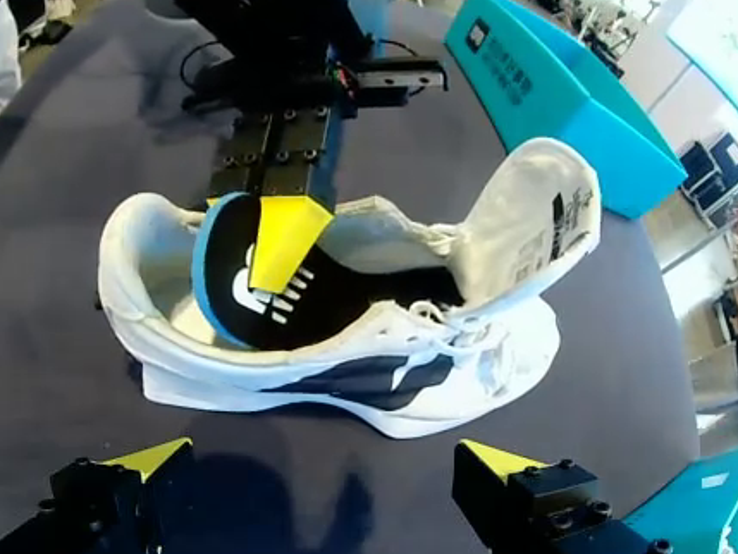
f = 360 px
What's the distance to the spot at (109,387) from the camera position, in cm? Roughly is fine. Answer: The spot at (109,387) sits about 17 cm away.
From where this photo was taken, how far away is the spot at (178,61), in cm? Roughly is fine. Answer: 34 cm.
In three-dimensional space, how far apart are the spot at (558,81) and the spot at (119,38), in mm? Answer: My estimate is 567 mm.
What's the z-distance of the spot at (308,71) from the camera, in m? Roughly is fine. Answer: About 0.14 m.
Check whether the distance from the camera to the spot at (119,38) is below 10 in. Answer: no
